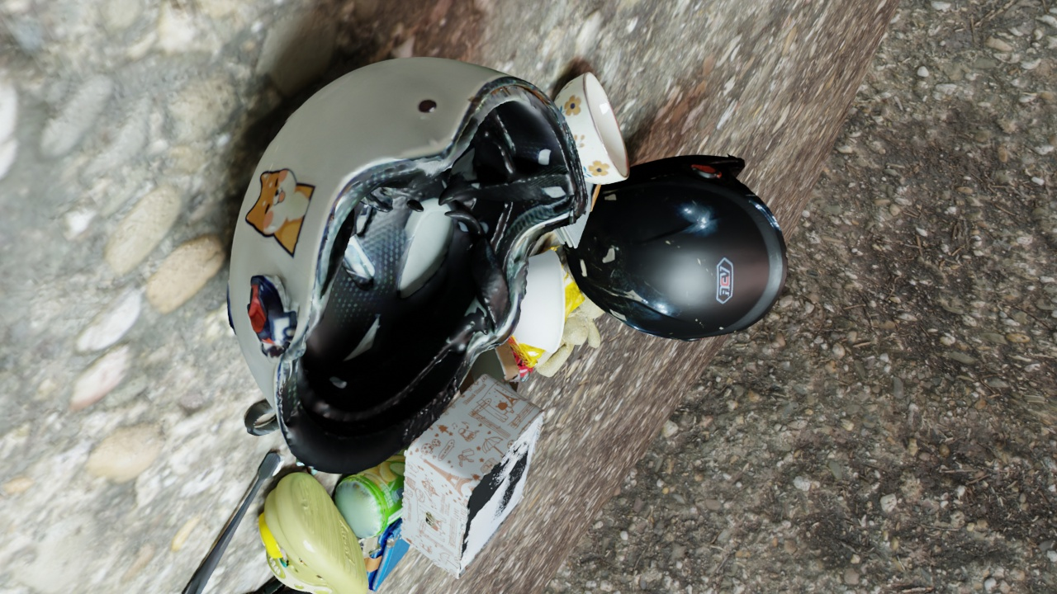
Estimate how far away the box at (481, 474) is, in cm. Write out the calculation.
Edge pixels: (525, 397), (409, 543)
Real span: about 20.0 cm
Span in pixels = sqrt((525 - 409)^2 + (543 - 397)^2) = 186 px
Focal length: about 760 px
Distance from the camera = focal length * real span / span in pixels = 760 * 20.0 / 186 = 81.7 cm
